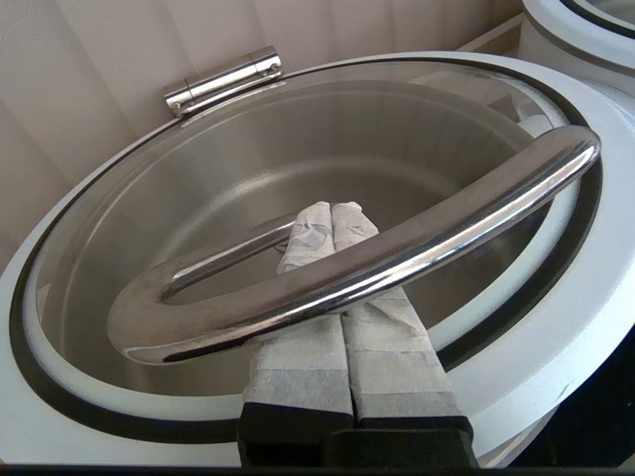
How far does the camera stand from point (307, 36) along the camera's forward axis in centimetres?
45.0

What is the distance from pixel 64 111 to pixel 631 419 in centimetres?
49.2

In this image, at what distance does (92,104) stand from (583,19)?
1.322ft

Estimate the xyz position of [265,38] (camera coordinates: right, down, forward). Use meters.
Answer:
(-0.052, -0.199, 0.428)

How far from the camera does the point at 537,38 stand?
0.358m

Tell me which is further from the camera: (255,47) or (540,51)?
(255,47)

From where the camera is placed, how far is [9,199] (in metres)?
0.390

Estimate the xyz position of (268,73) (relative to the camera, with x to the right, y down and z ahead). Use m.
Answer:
(-0.047, -0.156, 0.409)

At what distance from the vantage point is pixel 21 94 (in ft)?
1.149

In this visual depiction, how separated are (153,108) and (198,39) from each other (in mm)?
78

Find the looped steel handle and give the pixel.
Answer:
(374, 264)

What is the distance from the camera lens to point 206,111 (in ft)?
1.257

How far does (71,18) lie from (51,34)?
0.021m

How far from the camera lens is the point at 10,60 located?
33.3 centimetres

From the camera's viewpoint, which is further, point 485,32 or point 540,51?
point 485,32

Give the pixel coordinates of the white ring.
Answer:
[619, 264]

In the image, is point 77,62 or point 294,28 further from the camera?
point 294,28

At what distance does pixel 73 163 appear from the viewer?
0.402 meters

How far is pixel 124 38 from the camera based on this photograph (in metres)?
0.366
